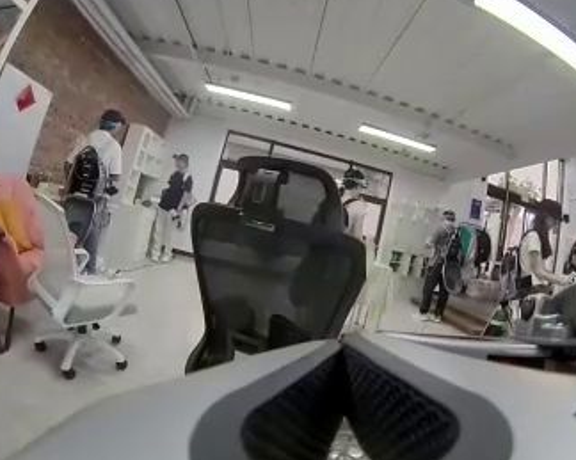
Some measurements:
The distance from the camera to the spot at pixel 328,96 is 3.08 m.
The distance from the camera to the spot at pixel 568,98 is 1.62 m.
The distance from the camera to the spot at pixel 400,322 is 2.84 m.
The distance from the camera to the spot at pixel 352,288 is 0.60 m.
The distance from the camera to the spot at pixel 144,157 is 3.71 m.
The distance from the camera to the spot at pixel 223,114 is 4.39 m.
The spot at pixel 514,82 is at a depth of 1.84 m.
